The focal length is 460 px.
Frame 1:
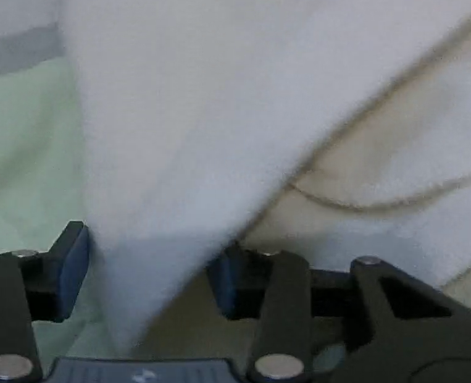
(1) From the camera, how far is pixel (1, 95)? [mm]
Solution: The camera is 183 mm from pixel (1, 95).
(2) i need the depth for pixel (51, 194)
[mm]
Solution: That's 180 mm.
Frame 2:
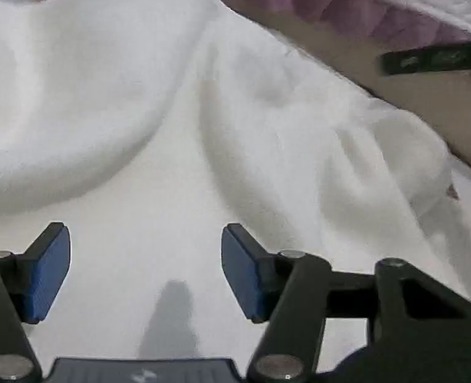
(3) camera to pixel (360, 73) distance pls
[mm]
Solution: Estimated at 471 mm.
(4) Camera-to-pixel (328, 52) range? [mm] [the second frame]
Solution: Close to 453 mm.
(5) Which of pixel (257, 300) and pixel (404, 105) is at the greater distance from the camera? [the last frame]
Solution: It would be pixel (404, 105).
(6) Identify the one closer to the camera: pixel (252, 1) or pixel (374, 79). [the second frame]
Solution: It's pixel (252, 1).
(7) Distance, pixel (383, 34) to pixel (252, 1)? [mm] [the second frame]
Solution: Roughly 141 mm in a straight line.
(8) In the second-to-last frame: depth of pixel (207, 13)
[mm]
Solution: Pixel (207, 13) sits about 179 mm away.
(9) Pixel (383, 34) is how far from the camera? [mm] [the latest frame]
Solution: Approximately 435 mm.
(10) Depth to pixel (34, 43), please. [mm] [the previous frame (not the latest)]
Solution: Close to 197 mm.
